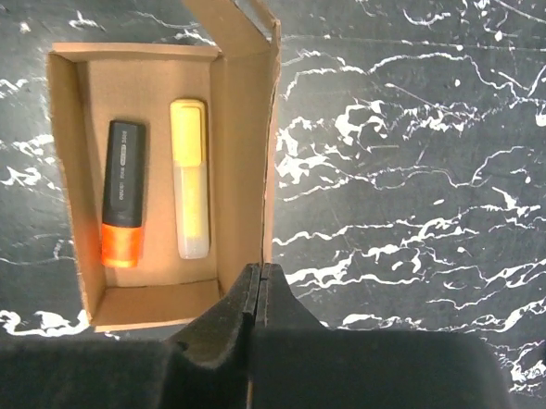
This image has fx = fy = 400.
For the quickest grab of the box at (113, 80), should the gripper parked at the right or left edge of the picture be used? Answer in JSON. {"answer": "left"}
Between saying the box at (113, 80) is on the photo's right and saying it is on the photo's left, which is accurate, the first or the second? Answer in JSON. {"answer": "the second"}
